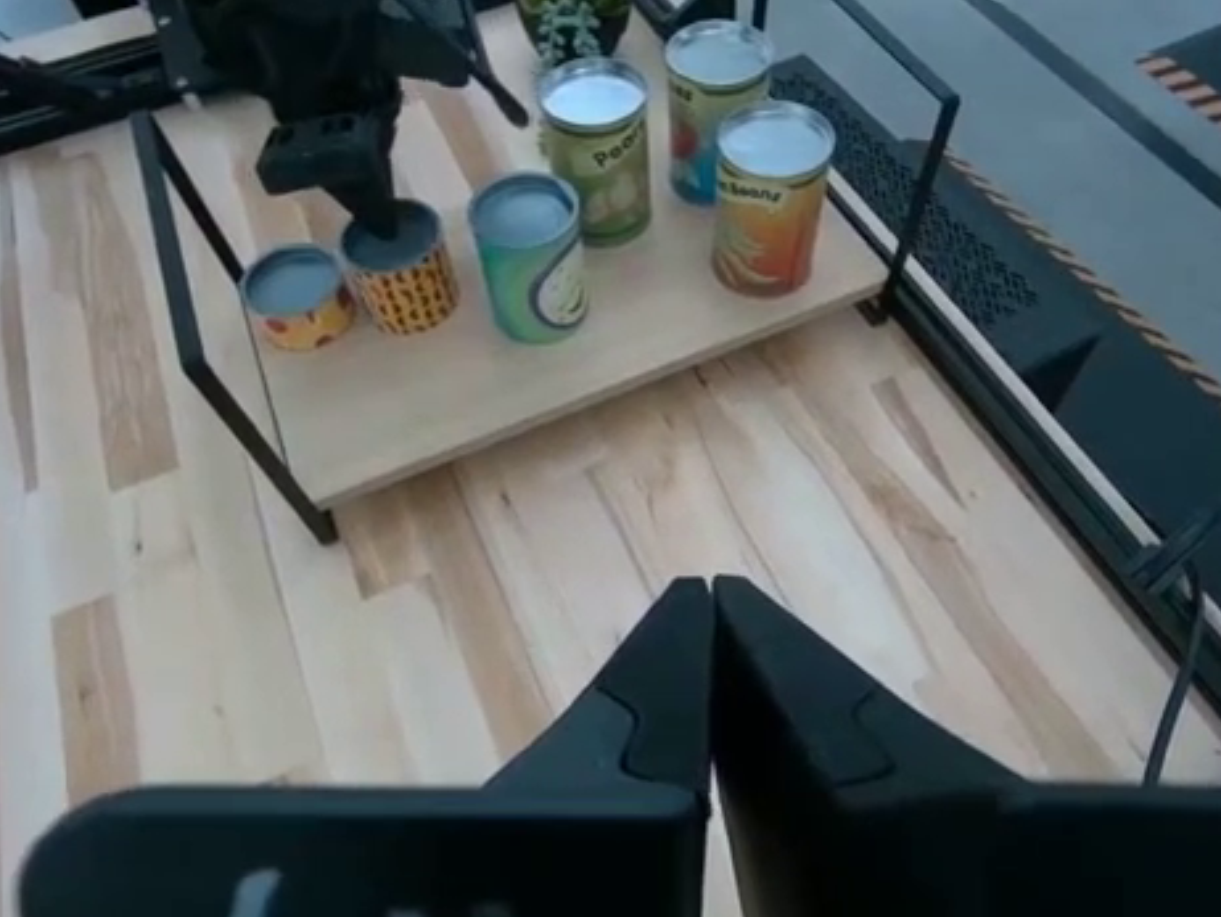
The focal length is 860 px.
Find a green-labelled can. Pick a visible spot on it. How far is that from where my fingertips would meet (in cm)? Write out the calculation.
Where the fingertips would meet: at (710, 618), depth ≈ 10.9 cm
Green-labelled can: at (524, 210), depth ≈ 51.4 cm
Forward = object depth − fingertip depth = 51.4 − 10.9 = 40.5 cm
Right of the fingertips ≈ -7.2 cm
Down from the fingertips ≈ -17.5 cm
Distance = √(forward² + right² + down²) = √(40.5² + (-7.2)² + (-17.5)²) = 44.7 cm
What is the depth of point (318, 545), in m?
0.534
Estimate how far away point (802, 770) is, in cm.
6.5
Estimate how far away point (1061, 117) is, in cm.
203.0
